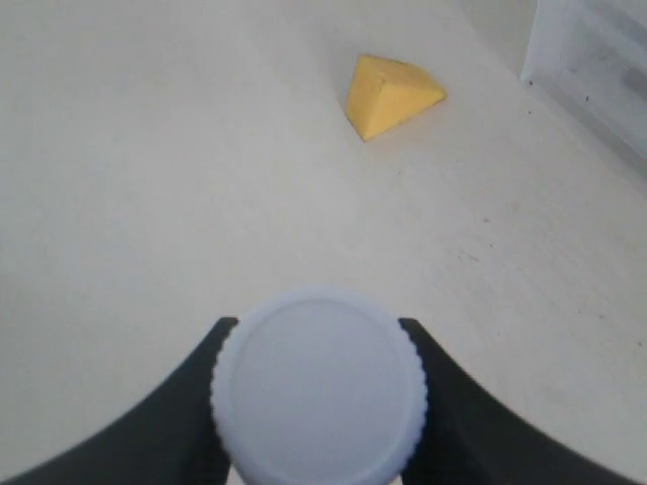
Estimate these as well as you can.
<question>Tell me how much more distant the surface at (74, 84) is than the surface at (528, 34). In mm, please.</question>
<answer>71 millimeters</answer>
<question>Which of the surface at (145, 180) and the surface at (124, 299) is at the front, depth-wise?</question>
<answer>The surface at (124, 299)</answer>
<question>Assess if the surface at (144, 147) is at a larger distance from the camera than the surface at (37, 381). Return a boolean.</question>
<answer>True</answer>
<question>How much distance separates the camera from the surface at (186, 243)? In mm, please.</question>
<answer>341 millimeters</answer>
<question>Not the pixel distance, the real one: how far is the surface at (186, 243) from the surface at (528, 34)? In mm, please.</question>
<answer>298 millimeters</answer>
